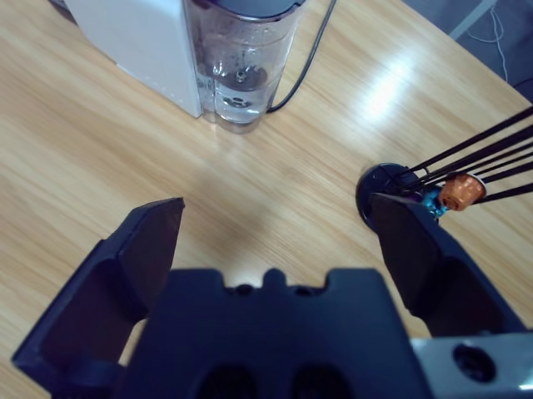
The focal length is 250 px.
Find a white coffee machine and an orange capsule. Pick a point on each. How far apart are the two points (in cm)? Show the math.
White coffee machine: pixel (211, 54), depth ~ 20.9 cm
Orange capsule: pixel (463, 189), depth ~ 21.7 cm
Difference across the image ~ 24.8 cm
Depth difference = 21.7 - 20.9 = 0.8 cm
Total distance = sqrt(difference across the image**2 + depth difference**2) = sqrt(24.8**2 + 0.8**2) = 24.8 cm
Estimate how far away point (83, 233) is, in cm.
27.3
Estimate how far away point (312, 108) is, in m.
0.360
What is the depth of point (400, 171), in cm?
35.4
